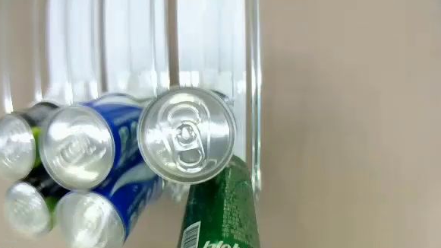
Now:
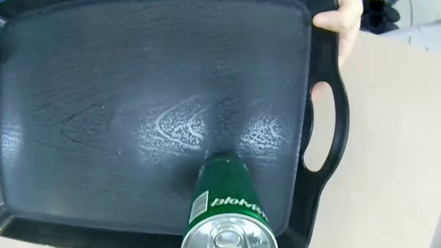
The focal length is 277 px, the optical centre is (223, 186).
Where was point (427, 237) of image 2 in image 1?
out of view
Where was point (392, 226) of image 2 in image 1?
out of view
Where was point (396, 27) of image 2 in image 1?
out of view
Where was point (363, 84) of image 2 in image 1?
out of view
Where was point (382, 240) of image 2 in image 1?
out of view
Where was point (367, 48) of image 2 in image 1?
out of view
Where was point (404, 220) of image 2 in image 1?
out of view
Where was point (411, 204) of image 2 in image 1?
out of view
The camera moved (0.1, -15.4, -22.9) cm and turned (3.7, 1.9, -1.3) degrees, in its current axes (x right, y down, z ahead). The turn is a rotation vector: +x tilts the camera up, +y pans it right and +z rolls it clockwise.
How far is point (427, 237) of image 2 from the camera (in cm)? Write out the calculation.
Same point in image 1: out of view, so can't triangulate
Depth by eye ≈ 51.6 cm
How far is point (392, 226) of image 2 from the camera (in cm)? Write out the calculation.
Same point in image 1: out of view, so can't triangulate
Depth by eye ≈ 50.3 cm
